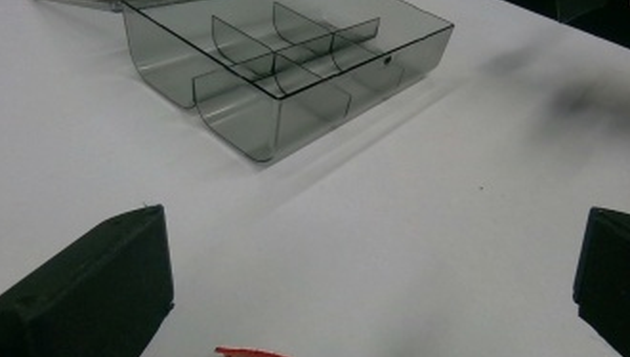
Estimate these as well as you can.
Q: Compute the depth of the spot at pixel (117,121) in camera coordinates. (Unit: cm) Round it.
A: around 23 cm
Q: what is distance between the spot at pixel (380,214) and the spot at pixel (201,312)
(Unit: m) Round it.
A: around 0.10 m
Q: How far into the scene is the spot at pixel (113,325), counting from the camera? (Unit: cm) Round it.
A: around 7 cm
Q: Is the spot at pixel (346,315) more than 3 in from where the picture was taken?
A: yes
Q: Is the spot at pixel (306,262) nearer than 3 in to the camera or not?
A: no
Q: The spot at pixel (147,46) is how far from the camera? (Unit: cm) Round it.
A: around 24 cm
